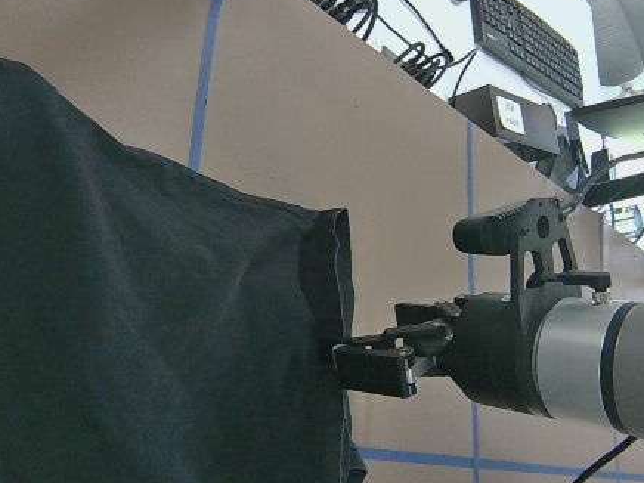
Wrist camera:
camera range to the spot at (2, 284)	37.4 cm
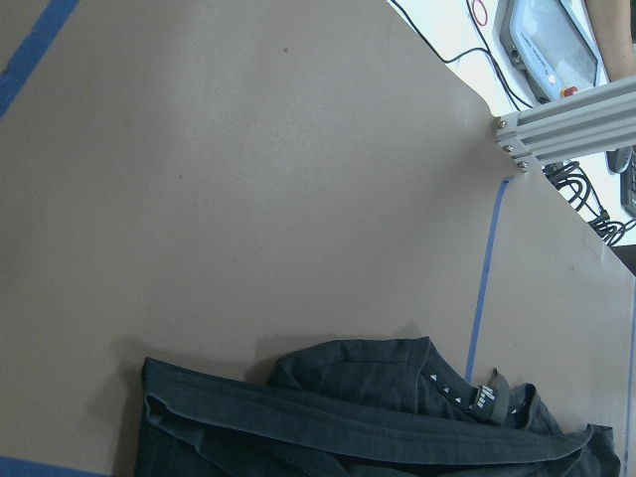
camera range to the spot at (604, 111)	40.7 cm
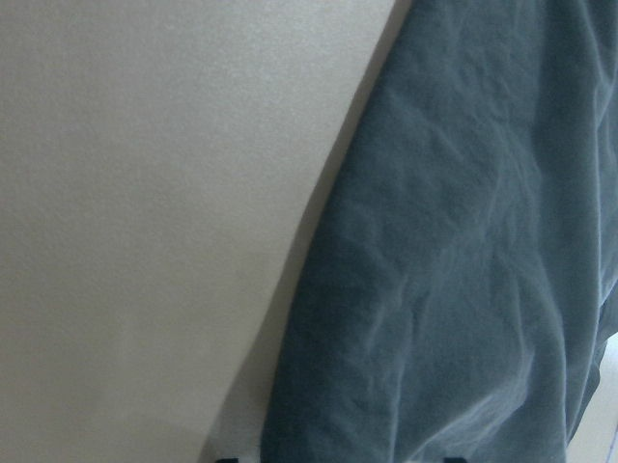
camera range to the spot at (553, 39)	22.6 cm
